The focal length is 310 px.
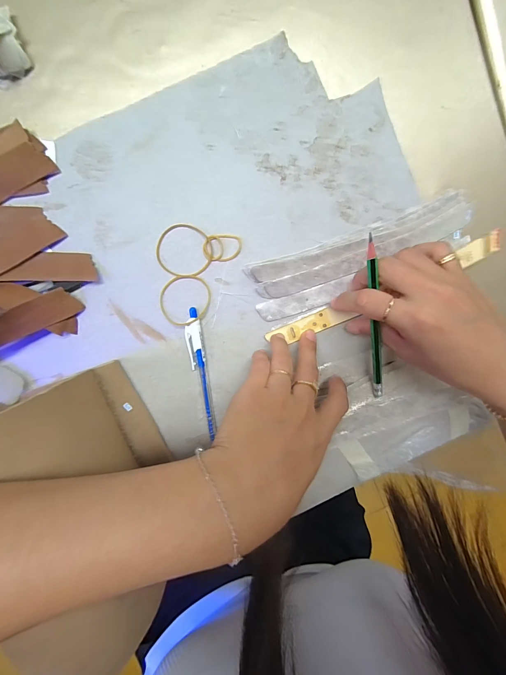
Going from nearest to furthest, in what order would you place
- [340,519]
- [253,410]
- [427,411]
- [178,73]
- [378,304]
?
[253,410] → [378,304] → [178,73] → [427,411] → [340,519]

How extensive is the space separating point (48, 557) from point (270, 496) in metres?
0.107

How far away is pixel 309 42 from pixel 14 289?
1.034ft

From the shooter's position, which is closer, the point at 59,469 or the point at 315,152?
the point at 59,469

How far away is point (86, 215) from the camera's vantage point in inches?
10.30

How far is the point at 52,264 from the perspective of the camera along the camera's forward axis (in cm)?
26.3

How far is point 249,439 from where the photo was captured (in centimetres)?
18.9

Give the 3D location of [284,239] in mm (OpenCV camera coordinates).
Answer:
(28, -87, 276)

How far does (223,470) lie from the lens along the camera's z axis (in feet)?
0.566

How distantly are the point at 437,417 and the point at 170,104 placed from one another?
1.220 feet

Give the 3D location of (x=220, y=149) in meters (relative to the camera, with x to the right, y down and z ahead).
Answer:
(-0.027, -0.158, 0.262)

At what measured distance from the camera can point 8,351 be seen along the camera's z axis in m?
0.272

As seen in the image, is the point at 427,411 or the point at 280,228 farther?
the point at 427,411

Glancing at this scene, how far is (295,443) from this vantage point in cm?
19.8

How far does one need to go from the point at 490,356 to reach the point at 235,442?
0.598ft

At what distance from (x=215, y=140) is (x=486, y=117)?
0.783ft

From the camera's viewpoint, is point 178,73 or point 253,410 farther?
point 178,73

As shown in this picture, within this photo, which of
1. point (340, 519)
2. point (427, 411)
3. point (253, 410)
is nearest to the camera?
point (253, 410)

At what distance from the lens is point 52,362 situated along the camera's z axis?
28.0 centimetres

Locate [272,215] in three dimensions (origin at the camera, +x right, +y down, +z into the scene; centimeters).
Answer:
(1.7, -10.8, 27.4)

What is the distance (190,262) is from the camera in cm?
27.4

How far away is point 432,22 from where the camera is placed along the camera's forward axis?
261 mm

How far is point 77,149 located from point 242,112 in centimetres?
13.8
